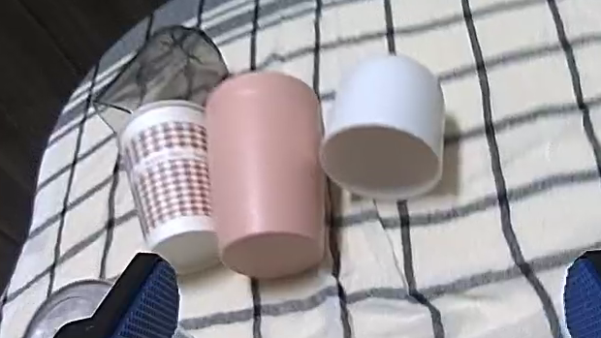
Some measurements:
object width the pink cup seen at (262, 120): 65 mm
length (the pink cup seen at (262, 120)): 121 mm
